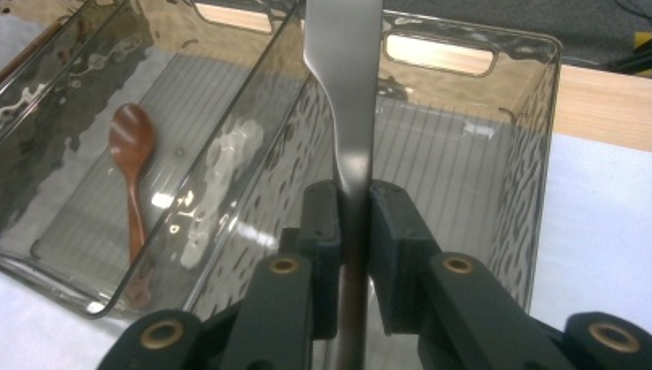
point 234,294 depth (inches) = 8.6
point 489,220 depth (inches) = 10.3
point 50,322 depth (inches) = 10.2
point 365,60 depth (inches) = 3.2
